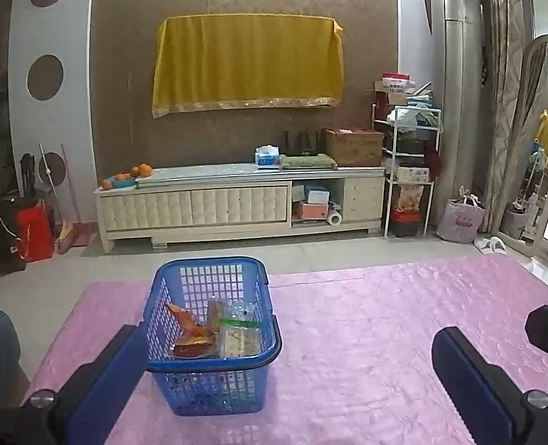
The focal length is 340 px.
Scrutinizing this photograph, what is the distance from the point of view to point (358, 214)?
2.011 metres

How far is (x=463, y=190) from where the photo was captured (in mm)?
1935

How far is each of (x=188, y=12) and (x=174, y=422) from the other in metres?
2.114

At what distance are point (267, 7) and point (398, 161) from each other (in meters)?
1.268

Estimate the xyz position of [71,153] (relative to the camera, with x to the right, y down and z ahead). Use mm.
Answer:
(-1340, -460, 1889)

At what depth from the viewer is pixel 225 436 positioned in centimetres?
36.8

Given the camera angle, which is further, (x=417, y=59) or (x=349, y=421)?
(x=417, y=59)

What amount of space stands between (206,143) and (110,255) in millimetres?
909

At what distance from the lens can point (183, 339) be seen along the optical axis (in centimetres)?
52.2

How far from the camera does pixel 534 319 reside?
10.4 centimetres

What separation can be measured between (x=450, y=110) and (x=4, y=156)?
3813 mm

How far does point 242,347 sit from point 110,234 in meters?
1.637

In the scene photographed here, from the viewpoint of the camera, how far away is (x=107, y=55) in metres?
1.749

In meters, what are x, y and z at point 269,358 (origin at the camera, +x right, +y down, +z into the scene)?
(-0.006, 0.150, 0.349)

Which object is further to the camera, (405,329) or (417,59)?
(417,59)

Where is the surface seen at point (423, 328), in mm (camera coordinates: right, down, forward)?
(279, 199, 561)

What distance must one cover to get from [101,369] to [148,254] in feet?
6.100

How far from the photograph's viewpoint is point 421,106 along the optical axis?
178.6 cm

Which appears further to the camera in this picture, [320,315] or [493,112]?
[493,112]

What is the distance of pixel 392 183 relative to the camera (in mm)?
1924

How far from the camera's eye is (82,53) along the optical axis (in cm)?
168.8

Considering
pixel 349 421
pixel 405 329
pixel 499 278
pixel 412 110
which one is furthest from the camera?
pixel 412 110

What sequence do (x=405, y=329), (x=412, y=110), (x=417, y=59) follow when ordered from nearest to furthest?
(x=405, y=329) → (x=412, y=110) → (x=417, y=59)
